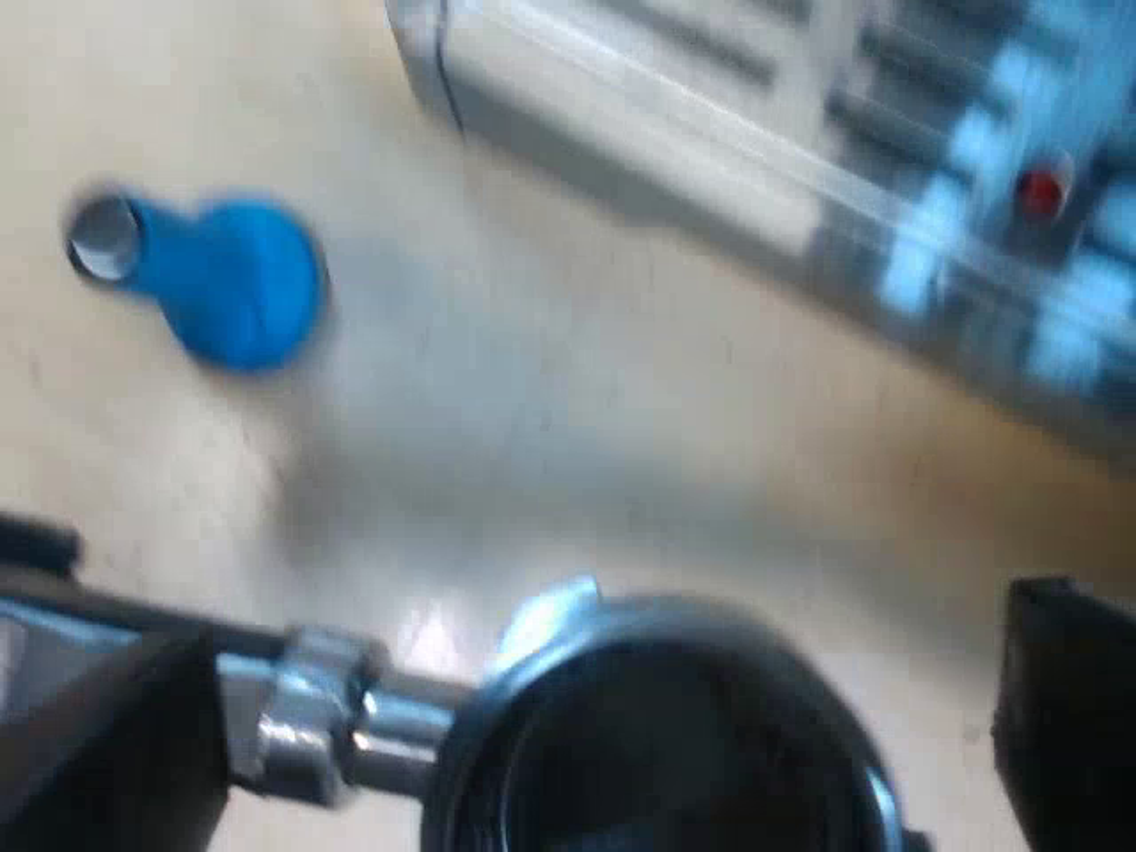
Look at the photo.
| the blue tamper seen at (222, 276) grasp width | 4.6 centimeters |
